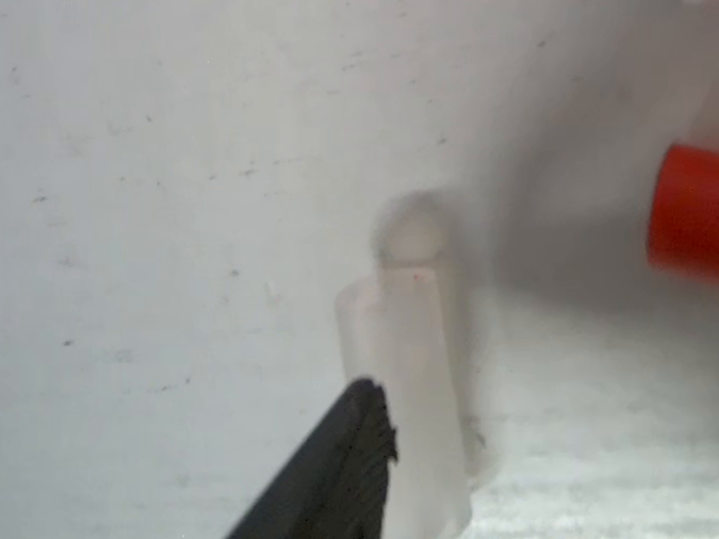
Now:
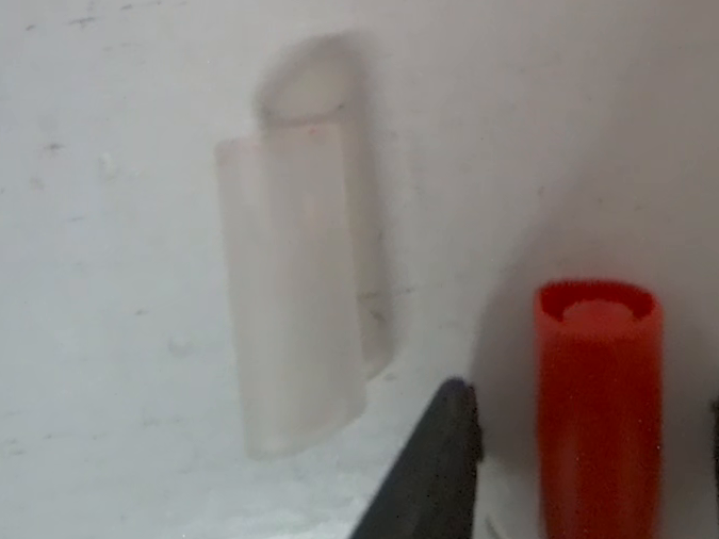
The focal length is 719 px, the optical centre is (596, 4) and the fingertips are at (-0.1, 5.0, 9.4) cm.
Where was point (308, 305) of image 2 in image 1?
[422, 424]
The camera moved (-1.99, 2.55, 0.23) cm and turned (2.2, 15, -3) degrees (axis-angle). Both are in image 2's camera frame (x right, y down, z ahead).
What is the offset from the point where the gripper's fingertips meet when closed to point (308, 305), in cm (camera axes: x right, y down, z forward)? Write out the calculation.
Match in image 1: (422, 424)
Lens distortion: small
Corrected for the turn = (422, 424) rotated by (-2.2, -15, 3) degrees = (169, 496)
Disparity in y = 496 - 305 = 191 px
Pixels from centre = 496 - 4 = 492 px
Depth = (focal length * move down - pixels from centre * move ahead) / disparity = (719 * 2.55 - 492 * 0.23) / 191 = (1833.45 - 113.16) / 191 = 1720.29 / 191 = 9.0 cm
Right of the camera ~ -3.6 cm
Down from the camera ~ 3.5 cm
From the fingertips = (right, down, depth) - fingertips = (-3.6, 3.5, 9.0) - (-0.1, 5.0, 9.4) = (-3.5, -1.5, -0.4) cm
Between the fingers? maybe
